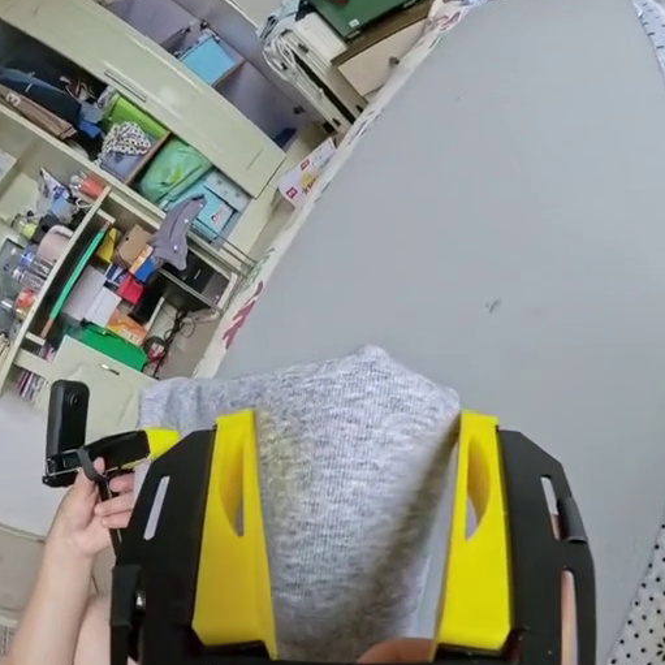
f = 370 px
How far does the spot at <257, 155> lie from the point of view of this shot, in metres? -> ~2.509 metres.
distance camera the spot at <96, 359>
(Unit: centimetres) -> ~193.9 centimetres.
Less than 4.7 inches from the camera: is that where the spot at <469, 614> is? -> Yep.
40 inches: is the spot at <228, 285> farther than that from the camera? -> Yep.
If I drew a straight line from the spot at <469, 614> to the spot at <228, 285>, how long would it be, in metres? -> ~2.412 metres.
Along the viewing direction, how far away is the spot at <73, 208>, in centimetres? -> ~198.4 centimetres.
